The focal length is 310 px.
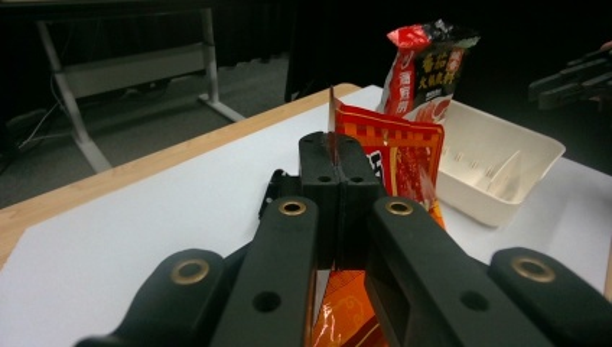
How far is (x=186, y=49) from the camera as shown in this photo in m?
1.77

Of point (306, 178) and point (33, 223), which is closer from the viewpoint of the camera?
point (306, 178)

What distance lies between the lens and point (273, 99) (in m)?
2.20

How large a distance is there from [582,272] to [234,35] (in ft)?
8.30

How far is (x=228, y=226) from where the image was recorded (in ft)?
1.23

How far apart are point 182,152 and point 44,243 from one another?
0.732 ft

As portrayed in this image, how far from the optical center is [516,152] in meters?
0.46

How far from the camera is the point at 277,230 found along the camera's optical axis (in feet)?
0.22

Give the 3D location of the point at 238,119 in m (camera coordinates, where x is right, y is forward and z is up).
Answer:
(-0.401, 1.874, 0.326)

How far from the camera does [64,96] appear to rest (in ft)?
4.53

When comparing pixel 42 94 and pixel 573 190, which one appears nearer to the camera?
pixel 573 190

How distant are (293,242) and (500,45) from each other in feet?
4.17

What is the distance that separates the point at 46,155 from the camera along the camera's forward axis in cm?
148.9

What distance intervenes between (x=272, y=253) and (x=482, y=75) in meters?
1.29

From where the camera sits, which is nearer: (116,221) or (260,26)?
(116,221)

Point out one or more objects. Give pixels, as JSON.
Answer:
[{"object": "bag", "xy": [390, 155]}]

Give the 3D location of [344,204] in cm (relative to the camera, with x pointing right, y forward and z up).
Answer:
(1.0, 8.5, -0.8)

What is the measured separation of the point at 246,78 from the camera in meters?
2.44
